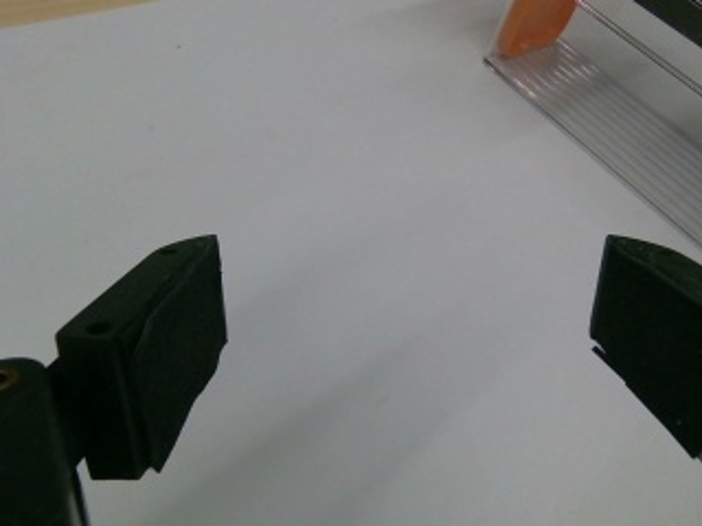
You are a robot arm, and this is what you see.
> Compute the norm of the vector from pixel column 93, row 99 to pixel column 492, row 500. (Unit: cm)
Just about 28.6cm.
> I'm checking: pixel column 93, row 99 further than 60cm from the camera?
Nope.
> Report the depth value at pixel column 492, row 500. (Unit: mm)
It's roughly 188mm from the lens.
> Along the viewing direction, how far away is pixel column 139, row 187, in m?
Around 0.244m.
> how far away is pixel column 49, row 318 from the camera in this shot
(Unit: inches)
7.9in from the camera.
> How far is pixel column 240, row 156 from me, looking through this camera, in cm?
I'd estimate 26.6cm.
